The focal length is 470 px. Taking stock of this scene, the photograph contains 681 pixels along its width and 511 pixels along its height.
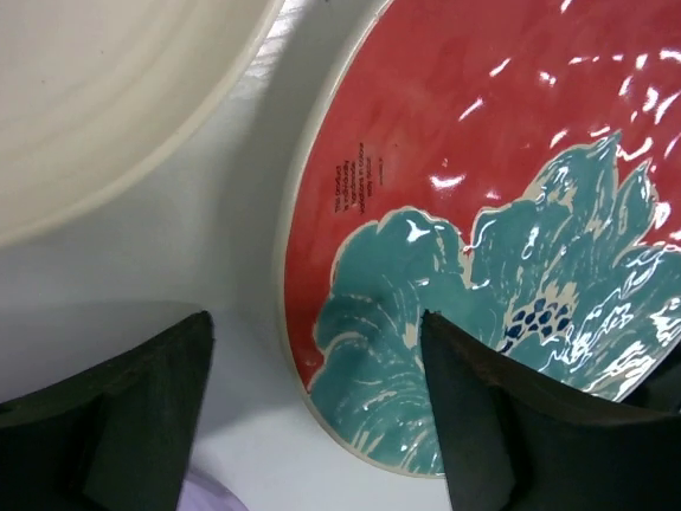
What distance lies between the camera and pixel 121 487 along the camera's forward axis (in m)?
0.08

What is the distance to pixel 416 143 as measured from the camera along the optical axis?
0.460ft

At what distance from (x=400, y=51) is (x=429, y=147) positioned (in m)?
0.03

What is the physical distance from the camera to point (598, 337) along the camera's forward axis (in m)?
0.22

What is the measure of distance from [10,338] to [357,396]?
10.8 centimetres

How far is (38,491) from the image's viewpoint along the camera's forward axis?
2.41 inches

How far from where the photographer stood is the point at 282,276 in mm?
127

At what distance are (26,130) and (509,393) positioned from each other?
0.386 ft

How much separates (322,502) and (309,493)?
10 mm

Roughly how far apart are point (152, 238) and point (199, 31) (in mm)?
57

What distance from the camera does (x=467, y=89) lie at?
141 mm

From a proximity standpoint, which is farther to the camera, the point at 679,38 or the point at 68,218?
the point at 679,38

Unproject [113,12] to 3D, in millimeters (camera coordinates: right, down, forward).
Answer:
(-52, -55, 105)

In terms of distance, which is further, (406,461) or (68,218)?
(406,461)

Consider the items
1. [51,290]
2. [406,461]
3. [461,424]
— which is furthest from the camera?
[406,461]

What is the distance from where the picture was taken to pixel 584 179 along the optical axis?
0.18 metres

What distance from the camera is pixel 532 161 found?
6.59 inches

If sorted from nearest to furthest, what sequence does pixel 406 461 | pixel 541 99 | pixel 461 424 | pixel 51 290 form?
pixel 461 424, pixel 51 290, pixel 541 99, pixel 406 461

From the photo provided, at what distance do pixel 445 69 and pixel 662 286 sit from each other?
16.0cm

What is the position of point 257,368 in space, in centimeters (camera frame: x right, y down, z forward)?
(-2.9, 4.0, 16.3)

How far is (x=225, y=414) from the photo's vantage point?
0.544ft

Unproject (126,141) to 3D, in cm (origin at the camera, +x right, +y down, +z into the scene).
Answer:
(-5.0, -2.7, 10.8)

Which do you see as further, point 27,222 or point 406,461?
point 406,461
